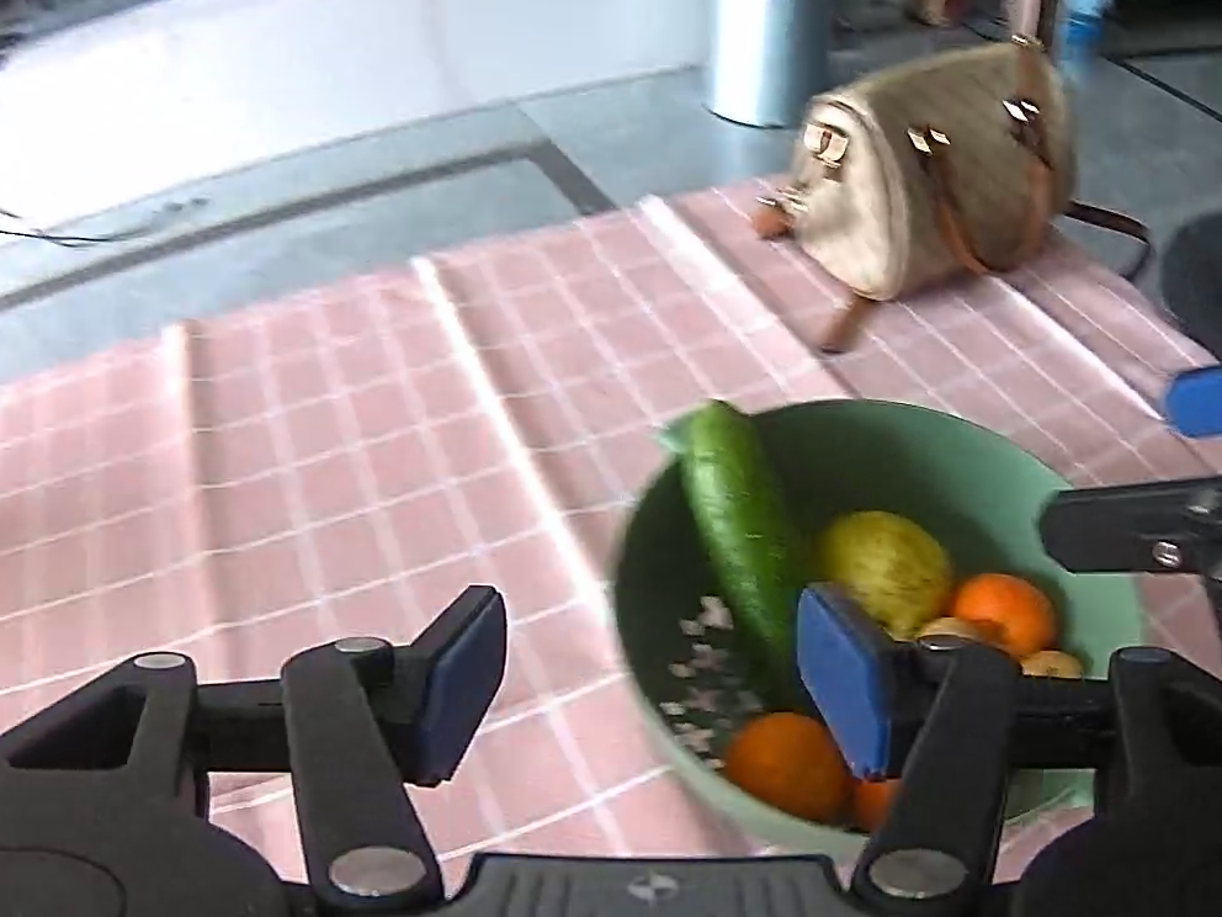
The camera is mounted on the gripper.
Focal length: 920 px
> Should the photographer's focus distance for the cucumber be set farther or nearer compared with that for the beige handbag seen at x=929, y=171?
nearer
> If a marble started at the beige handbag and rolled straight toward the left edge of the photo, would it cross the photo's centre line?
yes
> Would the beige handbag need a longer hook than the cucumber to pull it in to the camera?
yes
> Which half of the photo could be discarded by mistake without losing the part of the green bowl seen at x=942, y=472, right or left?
left
